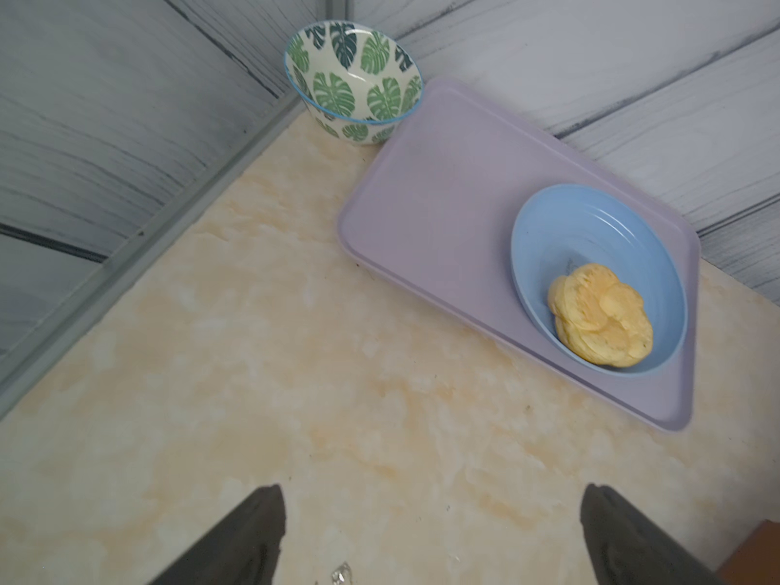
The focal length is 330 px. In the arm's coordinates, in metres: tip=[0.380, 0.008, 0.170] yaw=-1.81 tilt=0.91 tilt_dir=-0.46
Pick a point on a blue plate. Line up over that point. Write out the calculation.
Blue plate: pixel (573, 228)
Where the gripper would land: (362, 476)
Gap right in the picture: about 0.209 m
Gap up in the picture: about 0.226 m
Picture right, in the arm's axes = (cos(yaw), sin(yaw)) = (cos(-1.81), sin(-1.81)) = (-0.237, -0.972)
Picture up, in the arm's axes = (-sin(yaw), cos(yaw)) = (0.972, -0.237)
Move = gap right * picture right + gap up * picture up = 0.209 * (-0.237, -0.972) + 0.226 * (0.972, -0.237) = (0.170, -0.257) m
Target = tip + move = (0.380, 0.008) + (0.170, -0.257) = (0.550, -0.249) m
Length of the move = sqrt(0.170^2 + (-0.257)^2) = 0.308 m
Lined up to begin with (within 0.02 m)? 0.308 >= 0.02, so no
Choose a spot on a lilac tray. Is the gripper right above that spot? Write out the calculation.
Lilac tray: pixel (449, 181)
Where the gripper would land: (362, 476)
Gap right in the picture: about 0.070 m
Gap up in the picture: about 0.258 m
Picture right, in the arm's axes = (cos(yaw), sin(yaw)) = (cos(-1.81), sin(-1.81)) = (-0.237, -0.972)
Picture up, in the arm's axes = (-sin(yaw), cos(yaw)) = (0.972, -0.237)
Move = gap right * picture right + gap up * picture up = 0.070 * (-0.237, -0.972) + 0.258 * (0.972, -0.237) = (0.234, -0.129) m
Target = tip + move = (0.380, 0.008) + (0.234, -0.129) = (0.614, -0.121) m
Length of the move = sqrt(0.234^2 + (-0.129)^2) = 0.267 m
Lined up (within 0.02 m)? 0.267 >= 0.02, so no
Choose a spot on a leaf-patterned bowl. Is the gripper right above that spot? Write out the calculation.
Leaf-patterned bowl: pixel (355, 78)
Where the gripper would land: (362, 476)
Gap right in the picture: about -0.036 m
Gap up in the picture: about 0.357 m
Picture right, in the arm's axes = (cos(yaw), sin(yaw)) = (cos(-1.81), sin(-1.81)) = (-0.237, -0.972)
Picture up, in the arm's axes = (-sin(yaw), cos(yaw)) = (0.972, -0.237)
Move = gap right * picture right + gap up * picture up = -0.036 * (-0.237, -0.972) + 0.357 * (0.972, -0.237) = (0.356, -0.050) m
Target = tip + move = (0.380, 0.008) + (0.356, -0.050) = (0.736, -0.042) m
Length of the move = sqrt(0.356^2 + (-0.050)^2) = 0.359 m
Lined up (within 0.02 m)? 0.359 >= 0.02, so no
